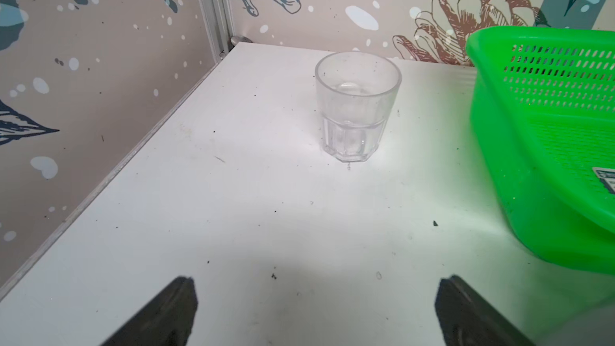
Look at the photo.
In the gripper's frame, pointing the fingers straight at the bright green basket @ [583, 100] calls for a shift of 32.5 centimetres right and 2.2 centimetres down.
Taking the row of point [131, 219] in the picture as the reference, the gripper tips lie below it.
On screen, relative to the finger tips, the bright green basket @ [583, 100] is higher.
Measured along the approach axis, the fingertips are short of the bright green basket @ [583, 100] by 24.4 centimetres.
